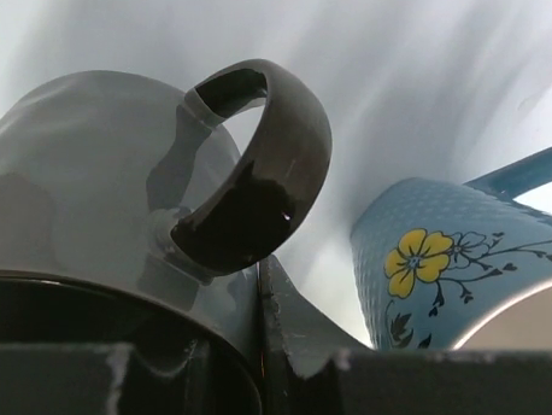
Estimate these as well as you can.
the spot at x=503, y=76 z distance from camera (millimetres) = 202
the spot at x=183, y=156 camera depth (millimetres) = 118
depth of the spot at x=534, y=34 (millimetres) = 197
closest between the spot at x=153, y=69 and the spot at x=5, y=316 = spot at x=5, y=316
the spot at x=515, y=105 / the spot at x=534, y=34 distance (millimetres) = 29
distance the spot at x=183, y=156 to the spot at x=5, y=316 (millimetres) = 67
